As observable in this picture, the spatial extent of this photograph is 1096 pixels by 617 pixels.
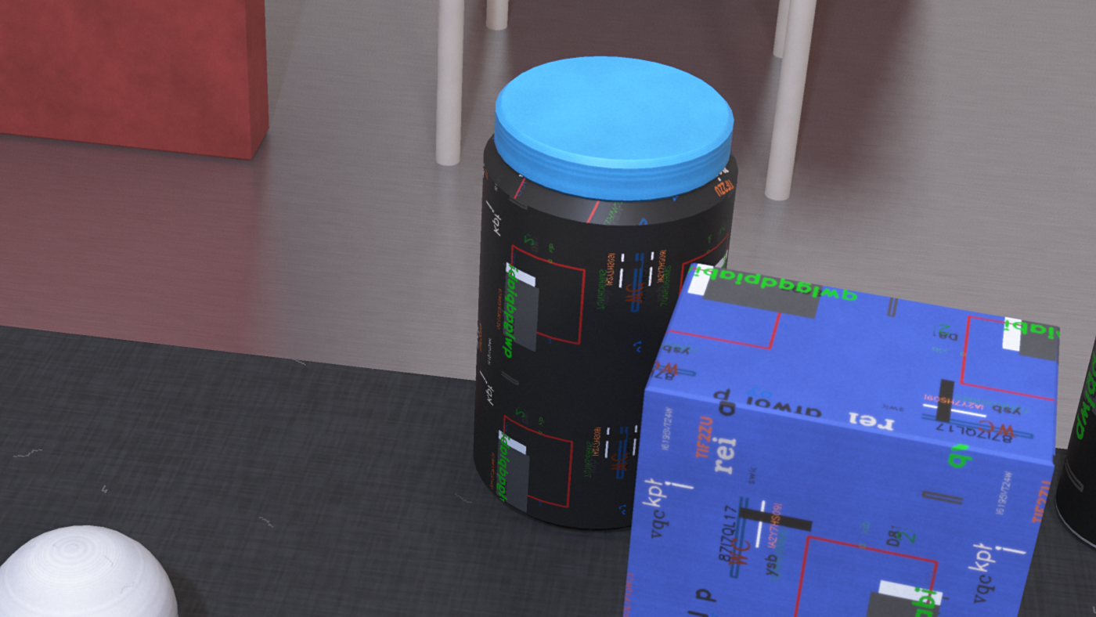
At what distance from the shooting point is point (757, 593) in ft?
1.488

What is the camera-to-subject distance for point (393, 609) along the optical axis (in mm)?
604

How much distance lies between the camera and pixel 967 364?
444mm

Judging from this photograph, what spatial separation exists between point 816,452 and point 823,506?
1.5 cm

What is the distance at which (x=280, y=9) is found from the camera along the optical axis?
247.1cm

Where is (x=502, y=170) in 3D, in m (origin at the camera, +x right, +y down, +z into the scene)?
(-0.014, -0.044, 0.588)

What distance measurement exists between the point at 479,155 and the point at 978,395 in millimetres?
1745

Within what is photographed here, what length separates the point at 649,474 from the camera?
443 millimetres

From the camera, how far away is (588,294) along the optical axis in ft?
1.915

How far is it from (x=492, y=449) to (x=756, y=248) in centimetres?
139.9

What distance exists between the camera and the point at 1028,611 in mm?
619

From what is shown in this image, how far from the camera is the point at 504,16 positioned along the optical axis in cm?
244.5

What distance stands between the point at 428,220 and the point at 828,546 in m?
1.607

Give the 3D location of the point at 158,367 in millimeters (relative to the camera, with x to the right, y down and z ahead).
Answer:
(-149, 23, 711)

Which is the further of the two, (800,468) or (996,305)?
(996,305)

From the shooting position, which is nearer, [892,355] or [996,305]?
[892,355]
